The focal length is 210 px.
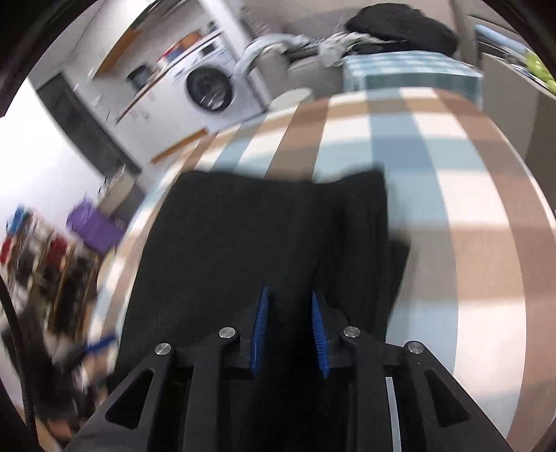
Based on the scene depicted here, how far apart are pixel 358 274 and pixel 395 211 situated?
72mm

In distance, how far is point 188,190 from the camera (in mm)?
206

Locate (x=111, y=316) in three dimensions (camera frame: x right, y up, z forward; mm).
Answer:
(-268, -122, 234)

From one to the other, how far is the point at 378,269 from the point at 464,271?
0.228 ft

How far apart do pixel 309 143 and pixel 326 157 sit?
1.74 inches

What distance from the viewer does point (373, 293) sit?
0.389 ft

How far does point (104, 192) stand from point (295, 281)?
66.26 inches

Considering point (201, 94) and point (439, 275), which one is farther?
point (201, 94)

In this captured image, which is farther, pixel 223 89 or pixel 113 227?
pixel 223 89

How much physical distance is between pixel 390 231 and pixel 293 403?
13.8 centimetres

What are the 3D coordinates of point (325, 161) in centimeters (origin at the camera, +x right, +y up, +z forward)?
(4.7, 8.7, 22.6)

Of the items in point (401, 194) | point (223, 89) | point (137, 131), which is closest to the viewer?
point (401, 194)

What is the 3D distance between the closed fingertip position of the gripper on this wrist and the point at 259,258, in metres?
0.032

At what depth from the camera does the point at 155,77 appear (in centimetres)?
148.2

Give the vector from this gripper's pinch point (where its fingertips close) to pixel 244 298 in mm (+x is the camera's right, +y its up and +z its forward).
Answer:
(-26, -2, 4)

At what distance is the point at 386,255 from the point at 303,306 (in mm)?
65

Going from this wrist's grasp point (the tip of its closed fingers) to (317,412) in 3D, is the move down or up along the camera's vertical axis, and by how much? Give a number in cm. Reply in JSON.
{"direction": "down", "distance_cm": 5.9}

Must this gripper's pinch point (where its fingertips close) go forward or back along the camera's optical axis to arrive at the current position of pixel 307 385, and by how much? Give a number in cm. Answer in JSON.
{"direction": "back", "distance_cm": 3.3}

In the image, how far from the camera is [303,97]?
1.119 m

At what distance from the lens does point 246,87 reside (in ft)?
5.310

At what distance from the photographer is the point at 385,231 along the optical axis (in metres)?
0.138

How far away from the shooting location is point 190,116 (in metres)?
1.917

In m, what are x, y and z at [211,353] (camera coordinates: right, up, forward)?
(-0.025, -0.040, 0.063)

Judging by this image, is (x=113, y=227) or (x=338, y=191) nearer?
(x=338, y=191)

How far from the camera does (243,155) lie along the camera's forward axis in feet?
0.980

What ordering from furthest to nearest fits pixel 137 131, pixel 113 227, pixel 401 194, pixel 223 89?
1. pixel 137 131
2. pixel 223 89
3. pixel 113 227
4. pixel 401 194

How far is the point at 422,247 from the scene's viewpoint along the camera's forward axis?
133mm
